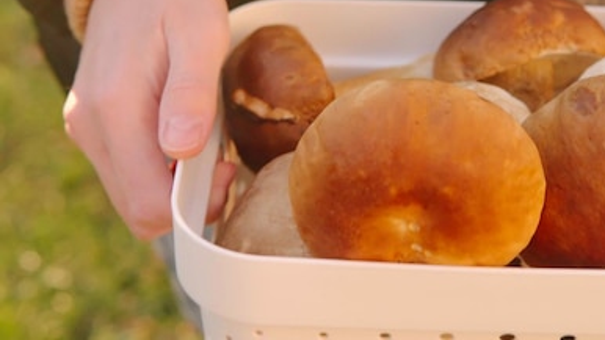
**How wide is the brown mushroom cap near (416, 176) where the fingers would close on it?**
about 9.5 cm

